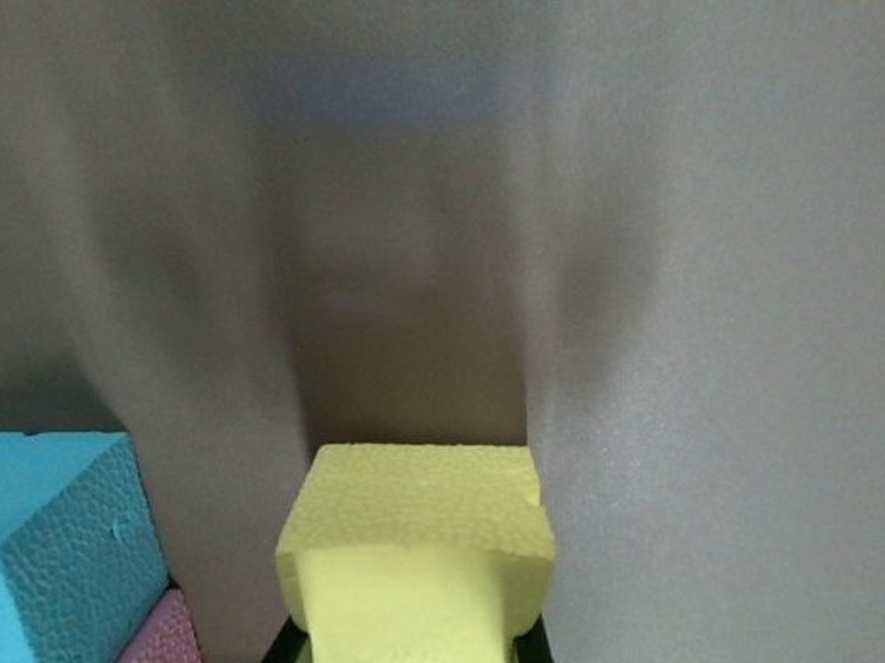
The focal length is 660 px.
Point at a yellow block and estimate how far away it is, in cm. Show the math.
Pixel: (417, 549)
Opposite edges: (304, 627), (530, 627)
Span in pixels = 530 - 304 = 226 px
Physical span ≈ 4.8 cm
Distance = focal length * physical span / span in pixels = 660 * 4.8 / 226 = 14.0 cm
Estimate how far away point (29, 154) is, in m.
0.166
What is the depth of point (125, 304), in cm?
18.1
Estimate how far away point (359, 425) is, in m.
0.191
